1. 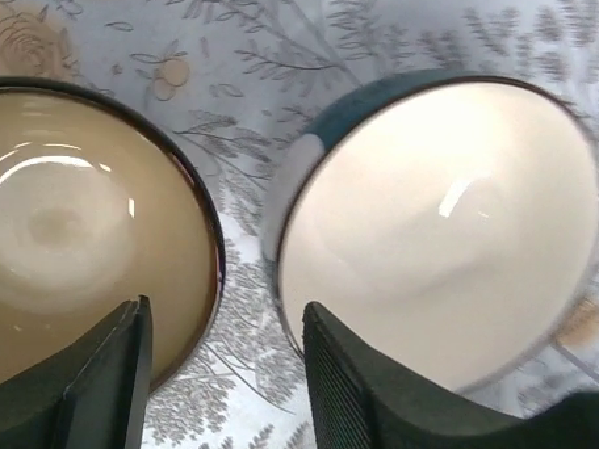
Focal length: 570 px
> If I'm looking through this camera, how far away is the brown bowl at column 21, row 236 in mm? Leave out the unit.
180
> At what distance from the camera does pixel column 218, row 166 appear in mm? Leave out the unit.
220
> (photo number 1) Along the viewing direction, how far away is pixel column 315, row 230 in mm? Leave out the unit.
233
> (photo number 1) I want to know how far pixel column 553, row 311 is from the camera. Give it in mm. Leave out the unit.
207
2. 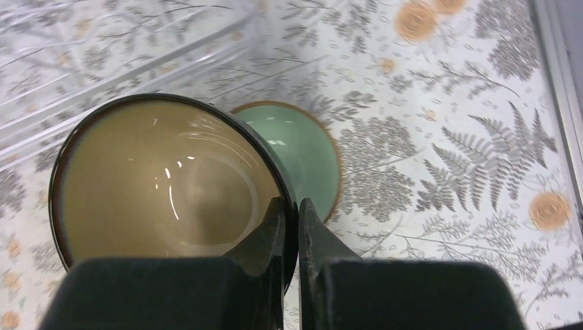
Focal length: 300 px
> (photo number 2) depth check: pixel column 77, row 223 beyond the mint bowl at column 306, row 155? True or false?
False
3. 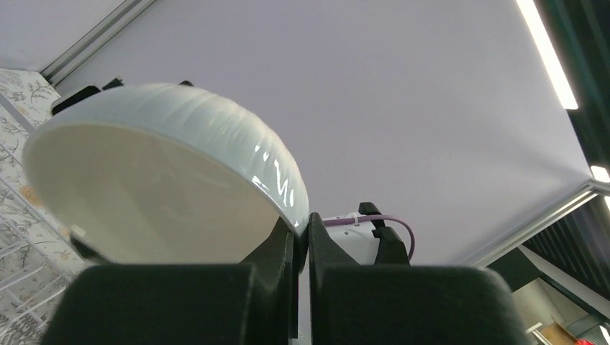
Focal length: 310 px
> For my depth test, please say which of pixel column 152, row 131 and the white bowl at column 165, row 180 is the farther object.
white bowl at column 165, row 180
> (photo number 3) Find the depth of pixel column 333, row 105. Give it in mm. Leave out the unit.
758
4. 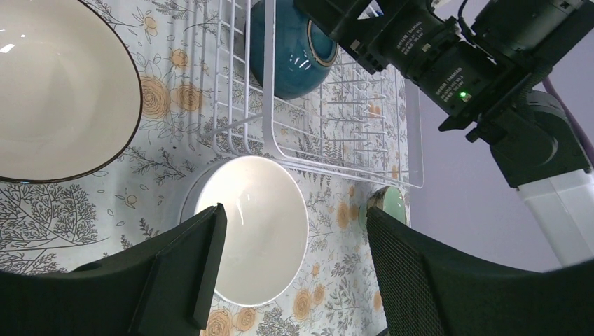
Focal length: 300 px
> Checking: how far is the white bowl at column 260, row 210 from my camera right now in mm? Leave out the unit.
290
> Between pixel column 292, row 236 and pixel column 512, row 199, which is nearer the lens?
pixel column 292, row 236
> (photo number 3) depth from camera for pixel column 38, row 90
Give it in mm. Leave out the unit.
591
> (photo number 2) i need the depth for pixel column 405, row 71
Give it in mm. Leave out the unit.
297
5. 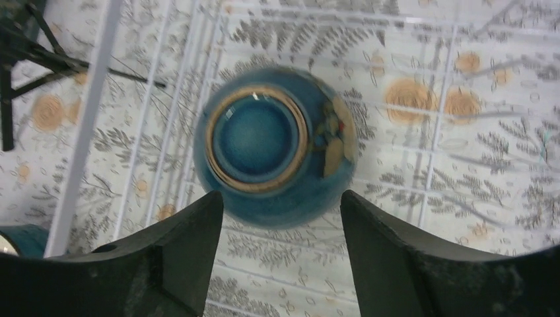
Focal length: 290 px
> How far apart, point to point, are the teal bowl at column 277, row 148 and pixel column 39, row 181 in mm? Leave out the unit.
286
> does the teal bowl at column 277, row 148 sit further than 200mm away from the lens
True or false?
False
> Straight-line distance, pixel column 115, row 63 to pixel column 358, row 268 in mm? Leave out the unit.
304
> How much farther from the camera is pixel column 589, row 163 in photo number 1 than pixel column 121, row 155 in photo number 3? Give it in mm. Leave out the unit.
34
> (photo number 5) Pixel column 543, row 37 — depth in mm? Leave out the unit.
228
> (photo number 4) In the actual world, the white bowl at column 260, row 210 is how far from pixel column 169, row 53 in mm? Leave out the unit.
176
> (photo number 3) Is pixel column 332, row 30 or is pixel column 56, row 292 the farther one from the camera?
pixel column 332, row 30
